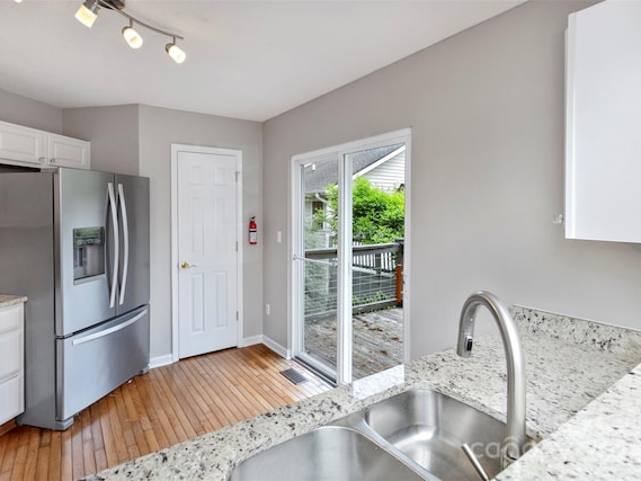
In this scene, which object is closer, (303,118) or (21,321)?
(21,321)

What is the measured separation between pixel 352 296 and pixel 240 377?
1.26 metres

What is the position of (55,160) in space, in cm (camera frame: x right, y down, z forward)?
(-225, -68, 300)

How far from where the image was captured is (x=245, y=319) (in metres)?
3.96

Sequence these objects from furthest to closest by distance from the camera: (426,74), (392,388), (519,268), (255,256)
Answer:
(255,256)
(426,74)
(519,268)
(392,388)

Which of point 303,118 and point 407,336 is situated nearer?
point 407,336

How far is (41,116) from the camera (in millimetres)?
3131

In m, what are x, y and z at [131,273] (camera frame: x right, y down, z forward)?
(-1.61, 0.28, 3.03)

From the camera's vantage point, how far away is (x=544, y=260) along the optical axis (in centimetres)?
170

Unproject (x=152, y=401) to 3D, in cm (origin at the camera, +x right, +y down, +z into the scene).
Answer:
(-132, 126, 280)

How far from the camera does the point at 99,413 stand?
2618 mm

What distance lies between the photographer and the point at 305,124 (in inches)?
130

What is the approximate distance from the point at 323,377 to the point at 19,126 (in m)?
3.18

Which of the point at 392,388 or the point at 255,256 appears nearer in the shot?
the point at 392,388

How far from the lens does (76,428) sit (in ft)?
7.99

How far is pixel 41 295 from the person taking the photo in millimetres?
2402

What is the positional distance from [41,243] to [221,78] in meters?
1.71

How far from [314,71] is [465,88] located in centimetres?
108

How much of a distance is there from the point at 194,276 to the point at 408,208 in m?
2.29

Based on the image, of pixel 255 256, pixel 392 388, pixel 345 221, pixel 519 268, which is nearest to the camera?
pixel 392 388

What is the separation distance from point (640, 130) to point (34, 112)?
13.3 feet

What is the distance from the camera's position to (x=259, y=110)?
3.53 meters

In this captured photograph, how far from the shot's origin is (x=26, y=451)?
7.25ft
